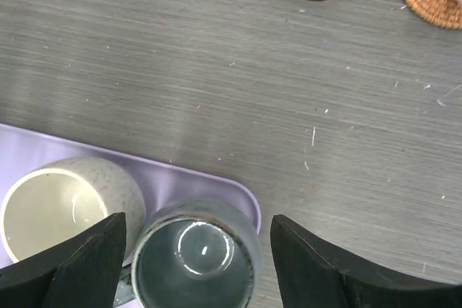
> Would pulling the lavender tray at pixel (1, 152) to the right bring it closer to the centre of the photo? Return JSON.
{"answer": "yes"}
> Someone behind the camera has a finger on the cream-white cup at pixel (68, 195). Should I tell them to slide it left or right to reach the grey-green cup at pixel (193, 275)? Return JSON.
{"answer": "right"}
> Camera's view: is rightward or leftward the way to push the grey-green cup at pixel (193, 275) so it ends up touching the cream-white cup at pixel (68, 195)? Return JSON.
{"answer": "leftward"}
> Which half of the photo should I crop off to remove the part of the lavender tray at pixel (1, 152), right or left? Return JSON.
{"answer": "left"}
